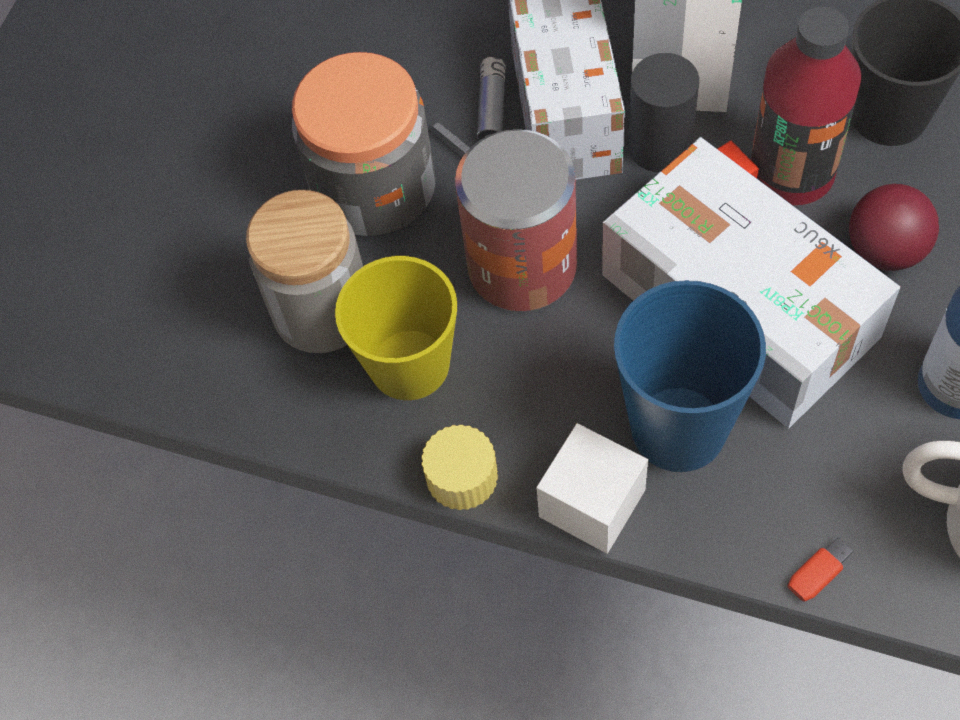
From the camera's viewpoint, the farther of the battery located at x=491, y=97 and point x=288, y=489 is point x=288, y=489.
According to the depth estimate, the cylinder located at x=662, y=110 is 94 cm from the camera.
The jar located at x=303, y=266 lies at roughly 87 cm from the camera.
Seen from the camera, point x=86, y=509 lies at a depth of 179 cm.
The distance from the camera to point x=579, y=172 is 100 cm.
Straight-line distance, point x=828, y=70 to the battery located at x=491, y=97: 25 cm.
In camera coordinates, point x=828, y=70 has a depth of 88 cm.
